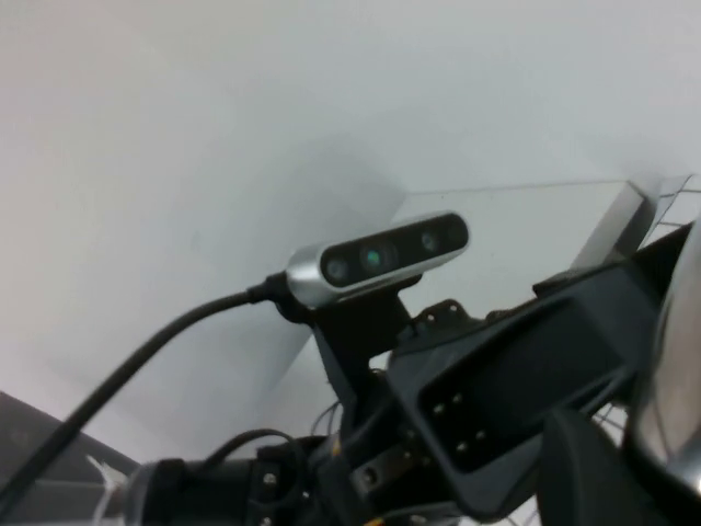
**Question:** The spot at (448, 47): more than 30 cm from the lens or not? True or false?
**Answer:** True

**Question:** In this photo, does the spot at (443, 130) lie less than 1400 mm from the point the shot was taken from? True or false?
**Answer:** True

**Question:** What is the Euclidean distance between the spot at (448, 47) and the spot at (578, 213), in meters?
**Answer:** 0.253 m

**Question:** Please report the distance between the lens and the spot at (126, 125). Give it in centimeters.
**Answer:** 105.9 cm

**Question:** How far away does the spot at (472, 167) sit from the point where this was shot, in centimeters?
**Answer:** 95.9 cm

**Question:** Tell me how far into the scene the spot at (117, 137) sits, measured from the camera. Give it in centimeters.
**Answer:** 106.0 cm

